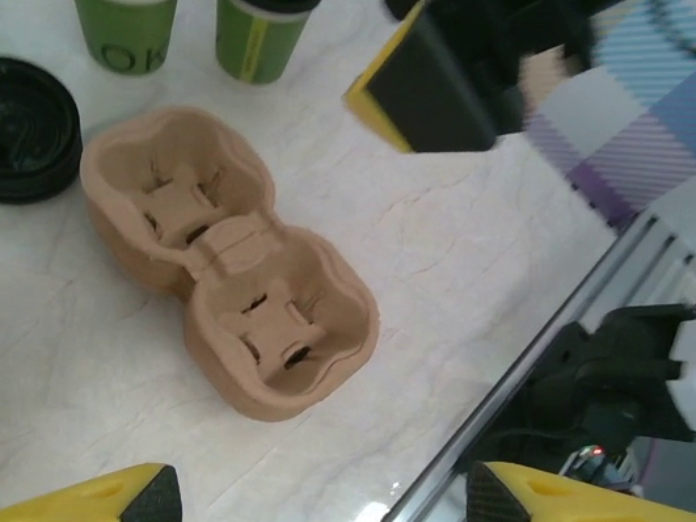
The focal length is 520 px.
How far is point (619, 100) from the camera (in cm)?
56.1
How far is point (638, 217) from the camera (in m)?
0.599
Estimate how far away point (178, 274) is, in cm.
31.5
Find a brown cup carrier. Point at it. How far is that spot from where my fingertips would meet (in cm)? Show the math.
Where the fingertips would meet: at (324, 490), depth ≈ 9.3 cm
Brown cup carrier: at (180, 194), depth ≈ 36.6 cm
Forward = object depth - fingertip depth = 36.6 - 9.3 = 27.3 cm
Right of the fingertips ≈ -10.1 cm
Down from the fingertips ≈ -10.7 cm
Distance = √(forward² + right² + down²) = √(27.3² + (-10.1)² + (-10.7)²) = 31.0 cm
